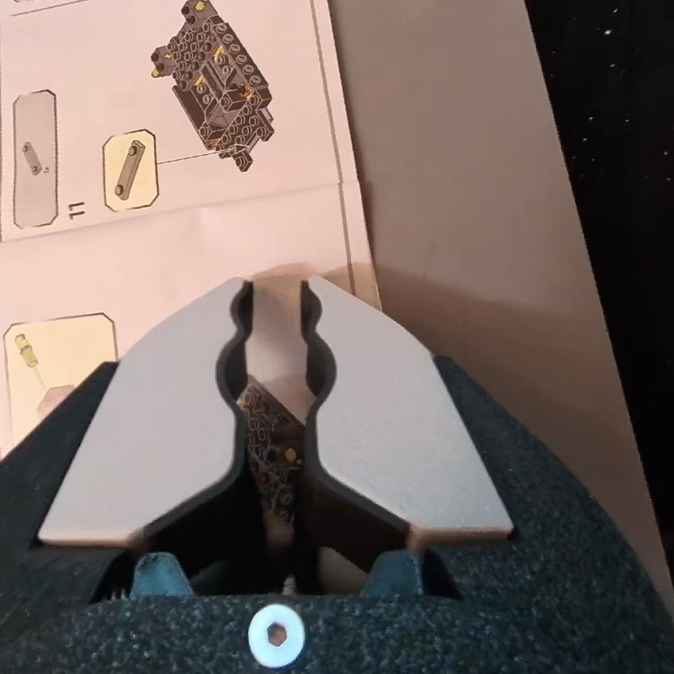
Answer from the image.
Of pixel (321, 334) and pixel (264, 111), which has the smaller depth?
[A] pixel (321, 334)
[B] pixel (264, 111)
[A] pixel (321, 334)
Pixel (107, 510): more than 1 inch from the lens or not?
[A] No
[B] Yes
[B] Yes
Let me know the depth of pixel (307, 454).
[A] 5.8 inches
[B] 3.0 inches
[B] 3.0 inches
dist pixel (340, 405) to pixel (14, 173)?
[A] 12.6 inches
[B] 6.2 inches
[B] 6.2 inches
Range to pixel (14, 173)?
[A] 64.0 inches
[B] 13.3 inches
[C] 6.1 inches
[D] 29.2 inches
[C] 6.1 inches
need distance pixel (307, 454) to pixel (107, 510)
[A] 2.7 inches
[B] 1.2 inches
[C] 0.6 inches
[D] 0.3 inches
[B] 1.2 inches
